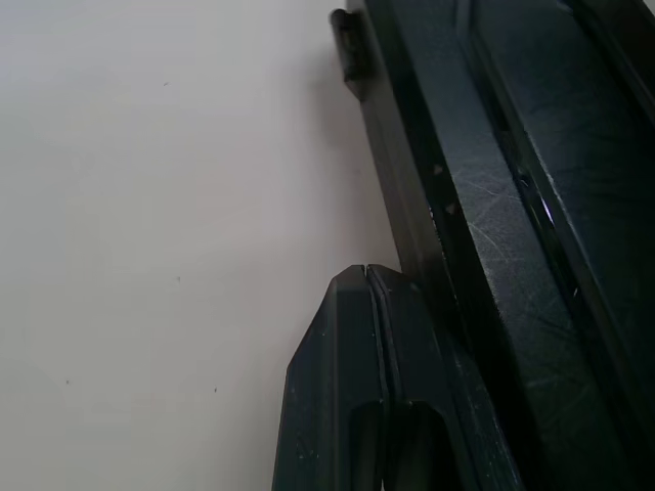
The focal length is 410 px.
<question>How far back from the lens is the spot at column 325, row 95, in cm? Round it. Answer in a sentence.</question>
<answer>Along the camera's viewing axis, the spot at column 325, row 95 is 13 cm out.</answer>
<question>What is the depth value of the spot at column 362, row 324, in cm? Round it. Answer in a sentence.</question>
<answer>In this image, the depth of the spot at column 362, row 324 is roughly 7 cm.</answer>
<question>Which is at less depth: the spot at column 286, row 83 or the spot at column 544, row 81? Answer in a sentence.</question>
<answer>Checking the spot at column 286, row 83 against the spot at column 544, row 81, the one with less depth is the spot at column 544, row 81.</answer>
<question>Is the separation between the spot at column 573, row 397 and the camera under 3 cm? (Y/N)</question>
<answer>N</answer>
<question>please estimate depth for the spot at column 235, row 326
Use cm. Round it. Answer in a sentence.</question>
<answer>The spot at column 235, row 326 is at a depth of 10 cm.</answer>
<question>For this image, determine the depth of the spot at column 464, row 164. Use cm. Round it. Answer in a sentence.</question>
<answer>The photo places the spot at column 464, row 164 at a depth of 8 cm.</answer>
